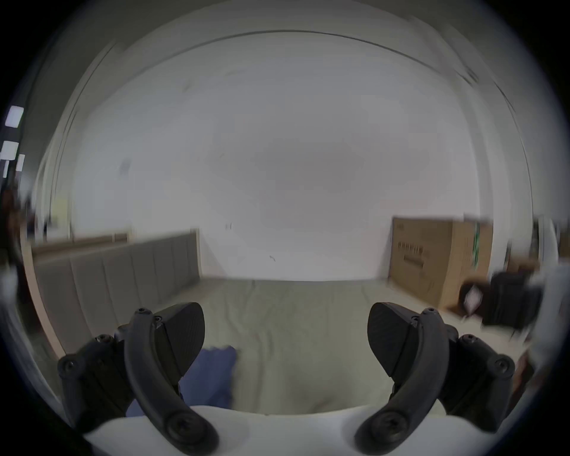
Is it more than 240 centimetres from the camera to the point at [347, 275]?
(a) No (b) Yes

(a)

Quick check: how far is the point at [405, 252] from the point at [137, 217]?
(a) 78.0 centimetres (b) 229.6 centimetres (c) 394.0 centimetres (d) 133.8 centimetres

(b)

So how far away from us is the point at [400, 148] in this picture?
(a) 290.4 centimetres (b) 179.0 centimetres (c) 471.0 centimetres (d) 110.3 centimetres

(d)

